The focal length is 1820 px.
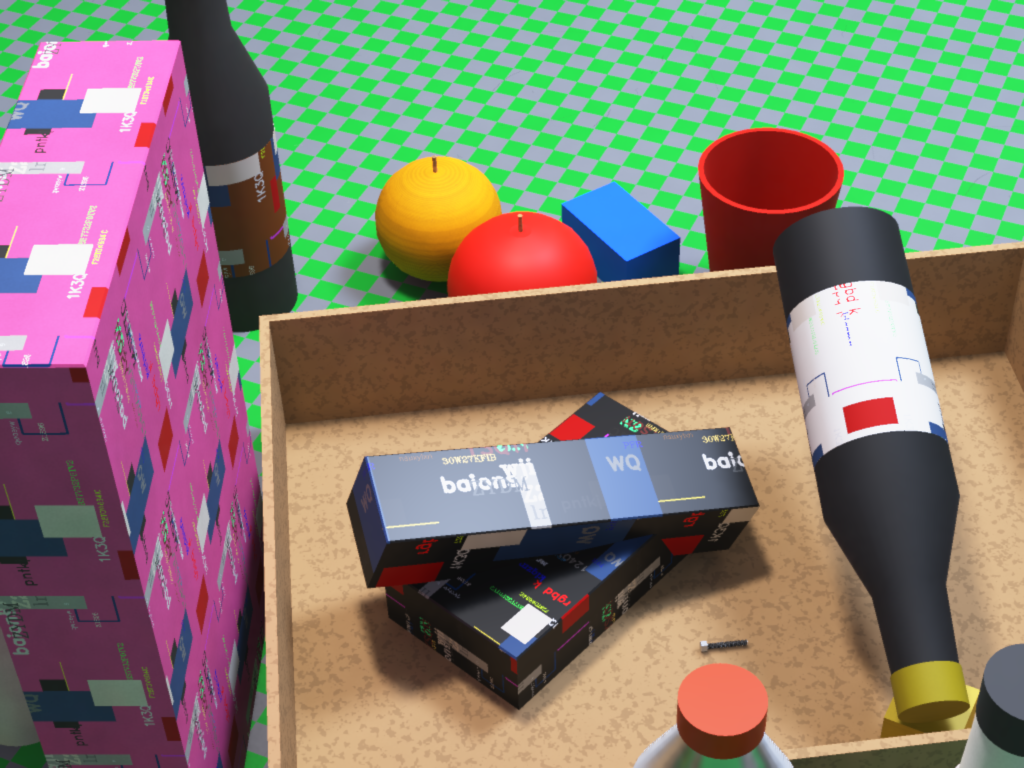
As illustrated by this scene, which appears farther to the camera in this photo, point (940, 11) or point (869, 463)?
point (940, 11)

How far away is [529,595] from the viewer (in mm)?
823

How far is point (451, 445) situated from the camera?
3.110ft

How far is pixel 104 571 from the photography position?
61.5 cm

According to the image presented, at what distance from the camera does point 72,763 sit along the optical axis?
0.691m

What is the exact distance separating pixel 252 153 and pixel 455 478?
9.43 inches

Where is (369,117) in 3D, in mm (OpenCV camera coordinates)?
(-92, -172, 1176)

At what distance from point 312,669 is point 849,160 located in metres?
0.494

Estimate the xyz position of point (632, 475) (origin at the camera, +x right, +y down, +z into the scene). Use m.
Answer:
(0.056, 0.042, 0.842)

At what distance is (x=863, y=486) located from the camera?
77.7cm

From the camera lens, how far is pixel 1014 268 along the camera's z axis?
3.112ft

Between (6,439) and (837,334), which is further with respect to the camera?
(837,334)

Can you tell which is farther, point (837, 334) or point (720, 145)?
point (720, 145)

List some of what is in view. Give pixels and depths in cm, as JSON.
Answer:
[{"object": "cup", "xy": [765, 184], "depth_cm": 101.8}, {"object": "block", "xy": [622, 235], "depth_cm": 102.9}]

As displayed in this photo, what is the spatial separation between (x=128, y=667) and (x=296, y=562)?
243mm

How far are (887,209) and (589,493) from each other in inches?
14.02

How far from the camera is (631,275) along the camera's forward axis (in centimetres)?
102.2

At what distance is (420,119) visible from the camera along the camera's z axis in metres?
1.173
